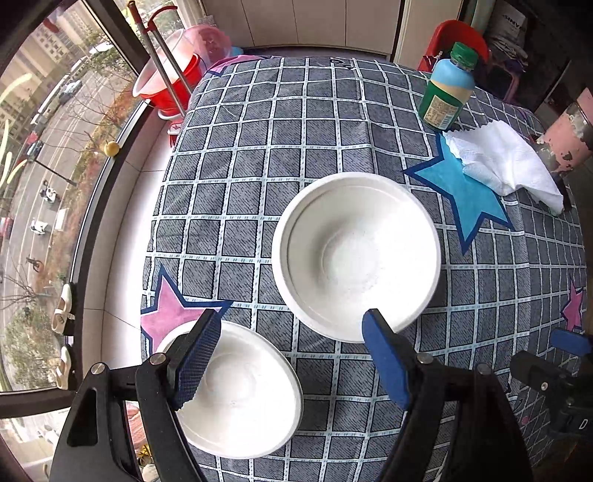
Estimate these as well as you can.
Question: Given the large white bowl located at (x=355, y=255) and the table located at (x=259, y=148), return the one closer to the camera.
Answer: large white bowl

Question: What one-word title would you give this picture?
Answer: Bowls

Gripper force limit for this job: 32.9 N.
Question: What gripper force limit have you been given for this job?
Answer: 32.9 N

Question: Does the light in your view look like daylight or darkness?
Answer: Daylight

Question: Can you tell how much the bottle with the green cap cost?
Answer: No, I can't tell its price.

